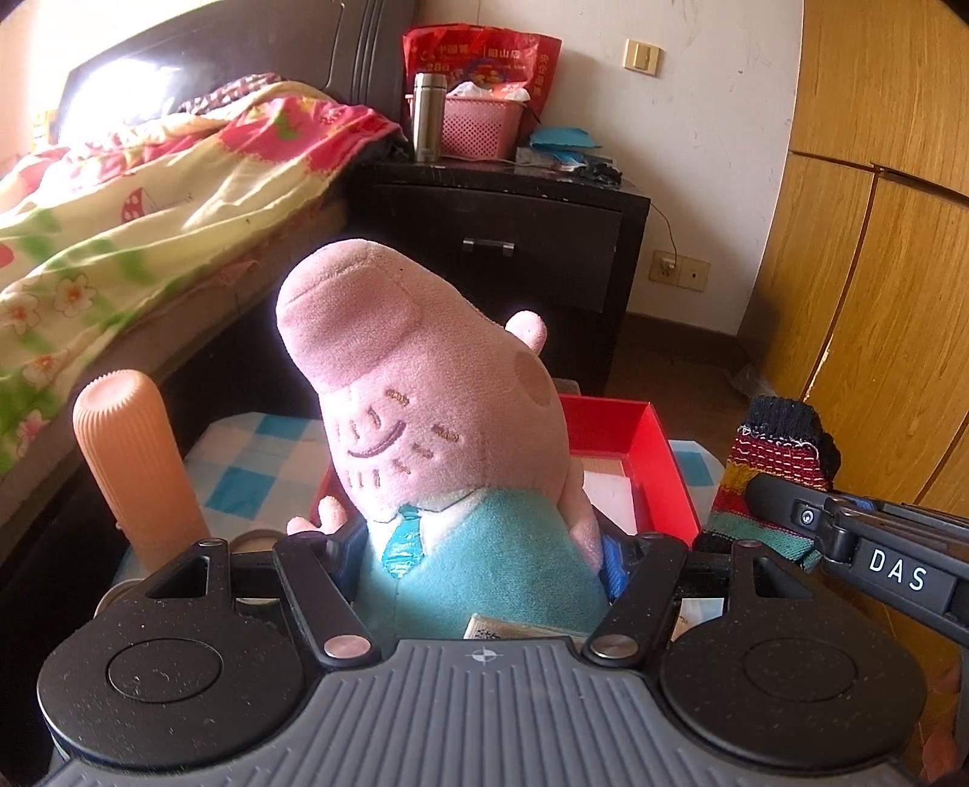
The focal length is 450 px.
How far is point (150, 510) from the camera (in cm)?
20.0
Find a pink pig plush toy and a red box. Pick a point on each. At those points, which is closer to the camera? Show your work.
Pink pig plush toy: pixel (442, 408), depth: about 9.9 cm
Red box: pixel (624, 430), depth: about 44.5 cm
Compare the depths: 9.9 < 44.5
Closer to the camera: pink pig plush toy
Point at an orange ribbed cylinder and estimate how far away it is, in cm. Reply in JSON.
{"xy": [122, 427], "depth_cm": 17.1}
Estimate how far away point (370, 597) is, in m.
0.096
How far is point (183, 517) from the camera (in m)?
0.225
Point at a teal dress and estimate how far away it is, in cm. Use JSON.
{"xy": [509, 561], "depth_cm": 9.2}
